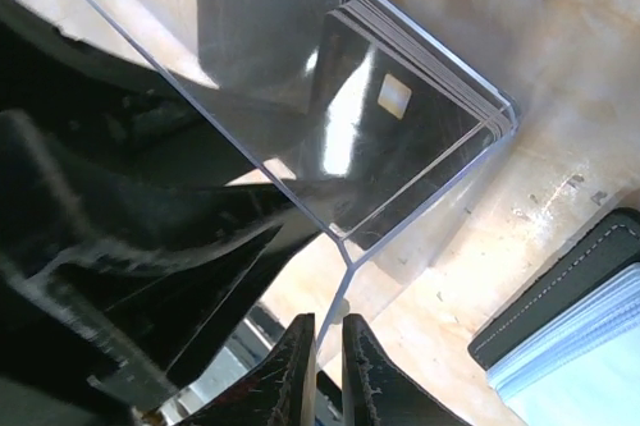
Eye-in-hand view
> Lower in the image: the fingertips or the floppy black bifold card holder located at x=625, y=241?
the fingertips
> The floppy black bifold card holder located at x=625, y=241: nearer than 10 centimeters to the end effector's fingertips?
yes
